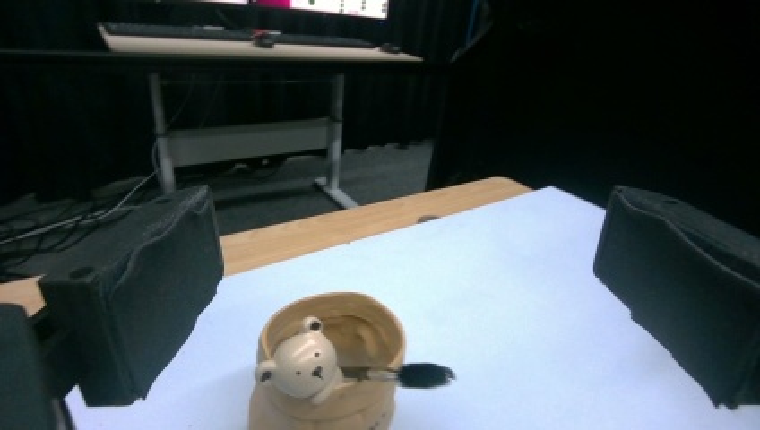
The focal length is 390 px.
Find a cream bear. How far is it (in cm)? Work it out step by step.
Location: (302, 371)
Edge pixels: (281, 392), (330, 342)
Size in the image = √((330 - 281)² + (392 - 342)²) = 70 px
Real size ≈ 2.8 cm
Depth = focal length × real size / size in the image = 390 × 2.8 / 70 = 15.6 cm
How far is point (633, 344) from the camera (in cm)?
33.9
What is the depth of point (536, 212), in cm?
56.1
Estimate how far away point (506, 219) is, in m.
0.528
